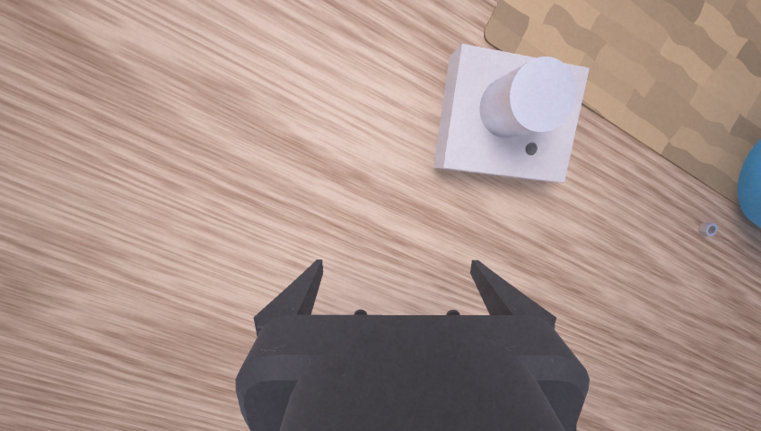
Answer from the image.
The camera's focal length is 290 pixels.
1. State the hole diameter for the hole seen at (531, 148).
about 1.0 centimeters
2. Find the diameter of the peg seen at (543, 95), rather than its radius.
about 4.5 centimeters
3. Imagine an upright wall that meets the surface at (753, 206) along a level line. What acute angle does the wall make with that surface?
about 25°
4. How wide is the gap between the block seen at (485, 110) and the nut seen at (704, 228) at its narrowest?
about 18.6 centimeters
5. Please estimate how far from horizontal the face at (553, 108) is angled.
about 0°
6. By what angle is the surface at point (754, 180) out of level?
about 66°
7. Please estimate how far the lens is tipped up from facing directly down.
about 12°
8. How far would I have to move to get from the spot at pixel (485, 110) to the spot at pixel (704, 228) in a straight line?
about 27.8 centimeters
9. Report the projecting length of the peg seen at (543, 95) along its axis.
about 4.0 centimeters
